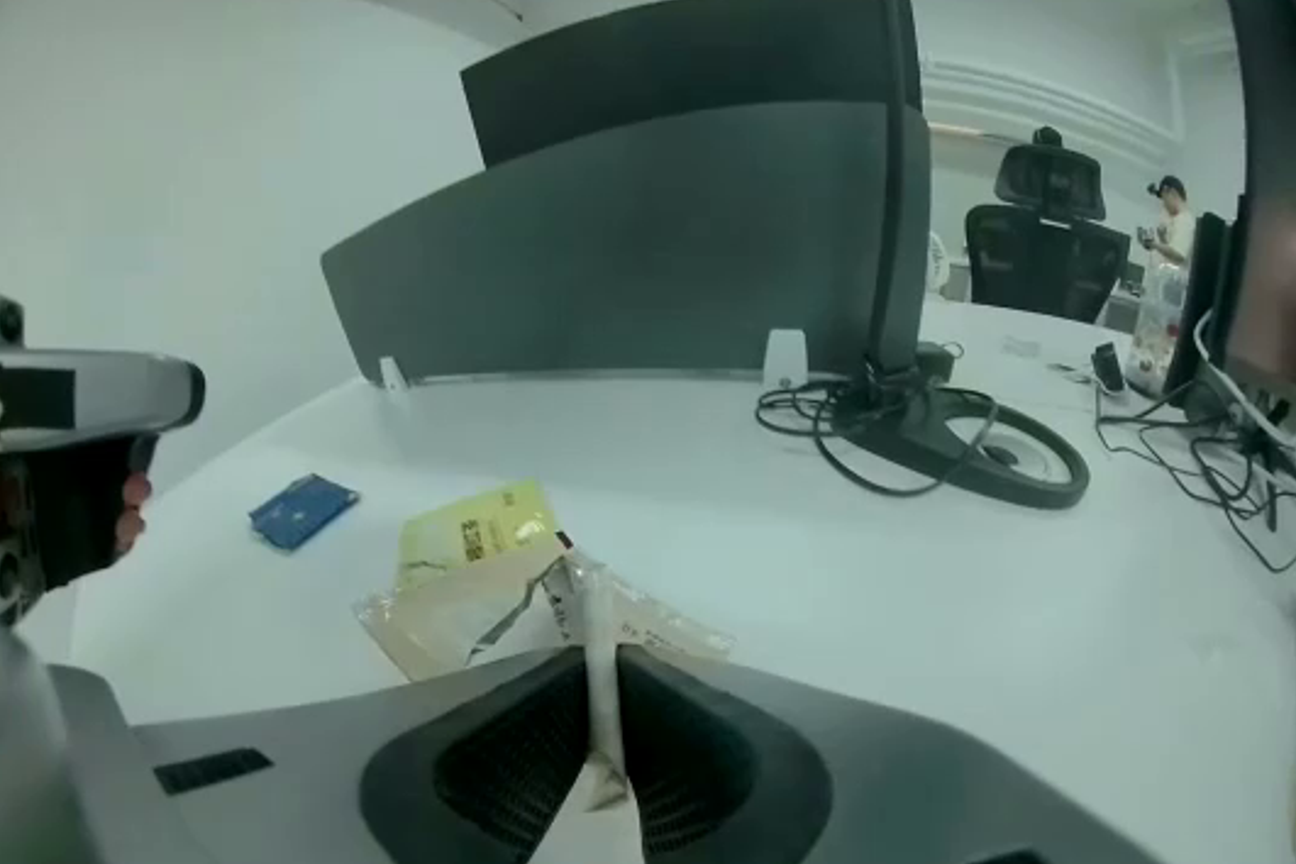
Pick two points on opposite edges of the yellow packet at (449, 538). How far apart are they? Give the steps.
Actual size ~ 10.1 cm
Edges: (397, 558), (546, 502)
Size in pixels = sqrt((546 - 397)**2 + (558 - 502)**2) = 159 px
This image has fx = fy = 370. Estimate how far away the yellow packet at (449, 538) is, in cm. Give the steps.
Distance = focal length * actual size / size in pixels = 370 * 10.1 / 159 = 23.5 cm
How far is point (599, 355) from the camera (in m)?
0.41
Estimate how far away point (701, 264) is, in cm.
31.2
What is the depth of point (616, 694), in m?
0.10
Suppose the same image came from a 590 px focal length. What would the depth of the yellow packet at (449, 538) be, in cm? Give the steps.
Distance = focal length * actual size / size in pixels = 590 * 10.1 / 159 = 37.5 cm
